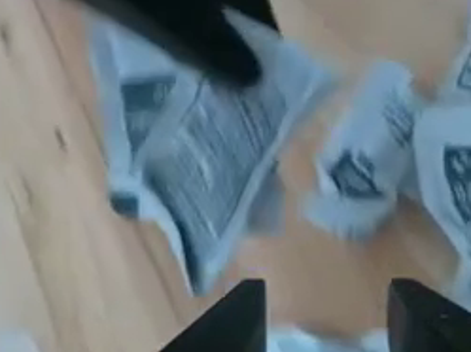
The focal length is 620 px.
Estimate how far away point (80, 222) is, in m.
0.236
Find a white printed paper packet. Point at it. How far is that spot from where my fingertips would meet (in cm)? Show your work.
Where the fingertips would meet: pixel (331, 312), depth ≈ 11.0 cm
White printed paper packet: pixel (197, 180), depth ≈ 11.2 cm
Ahead = object depth - fingertip depth = 11.2 - 11.0 = 0.2 cm
Right of the fingertips ≈ -2.4 cm
Down from the fingertips ≈ -2.3 cm
Straight-line distance = sqrt(ahead^2 + right^2 + down^2) = sqrt(0.2^2 + (-2.4)^2 + (-2.3)^2) = 3.3 cm
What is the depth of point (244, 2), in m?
0.087
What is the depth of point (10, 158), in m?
0.270
